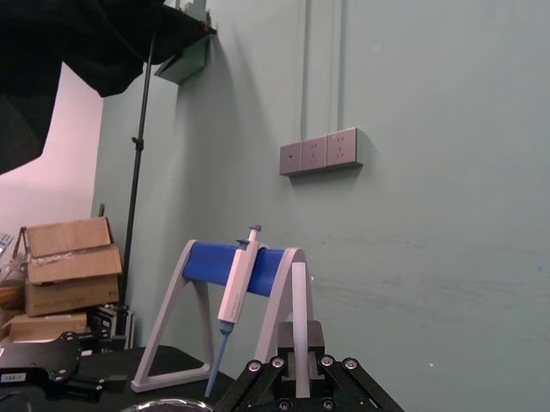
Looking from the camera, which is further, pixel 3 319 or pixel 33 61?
pixel 3 319

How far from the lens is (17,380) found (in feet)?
1.171

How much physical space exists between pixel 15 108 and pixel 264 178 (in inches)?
33.49

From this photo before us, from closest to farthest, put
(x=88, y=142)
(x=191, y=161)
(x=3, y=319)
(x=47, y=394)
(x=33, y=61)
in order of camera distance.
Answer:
(x=47, y=394) < (x=33, y=61) < (x=191, y=161) < (x=3, y=319) < (x=88, y=142)

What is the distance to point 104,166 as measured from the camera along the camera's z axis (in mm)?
2397

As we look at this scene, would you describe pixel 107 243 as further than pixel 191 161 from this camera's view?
Yes

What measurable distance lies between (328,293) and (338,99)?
0.517m

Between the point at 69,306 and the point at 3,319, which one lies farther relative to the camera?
the point at 3,319

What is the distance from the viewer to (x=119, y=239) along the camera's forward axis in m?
2.044

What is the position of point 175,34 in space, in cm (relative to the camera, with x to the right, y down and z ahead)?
(-38.5, -66.3, 125.8)

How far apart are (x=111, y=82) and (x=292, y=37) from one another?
2.229 feet

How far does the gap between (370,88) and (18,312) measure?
2141 mm

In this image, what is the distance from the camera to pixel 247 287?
19.49 inches

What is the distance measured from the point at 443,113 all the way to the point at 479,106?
0.069 metres

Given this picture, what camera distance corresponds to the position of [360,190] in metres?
0.829

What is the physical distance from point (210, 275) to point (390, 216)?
424mm

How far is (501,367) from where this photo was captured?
0.583m

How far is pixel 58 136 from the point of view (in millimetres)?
2370

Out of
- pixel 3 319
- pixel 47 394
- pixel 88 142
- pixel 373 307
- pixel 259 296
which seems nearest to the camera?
pixel 47 394

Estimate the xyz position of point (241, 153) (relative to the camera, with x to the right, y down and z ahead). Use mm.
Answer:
(-133, -207, 1202)

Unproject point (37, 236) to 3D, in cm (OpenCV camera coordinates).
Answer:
(-116.8, 12.1, 162.3)

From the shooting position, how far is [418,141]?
0.737 metres

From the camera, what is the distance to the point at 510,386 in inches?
22.48
